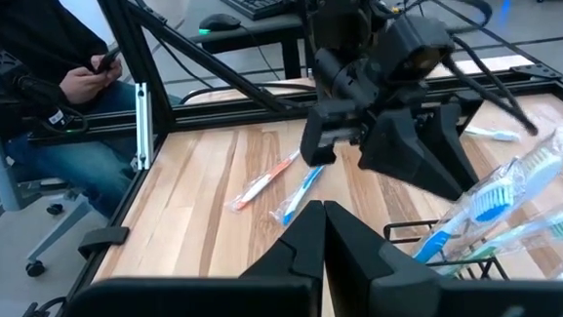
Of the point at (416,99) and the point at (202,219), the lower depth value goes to the point at (416,99).
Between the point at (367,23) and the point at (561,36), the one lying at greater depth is the point at (561,36).
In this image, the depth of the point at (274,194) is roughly 0.45 metres.
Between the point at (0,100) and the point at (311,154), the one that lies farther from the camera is the point at (0,100).
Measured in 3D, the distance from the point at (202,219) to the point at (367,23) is 0.31 metres.
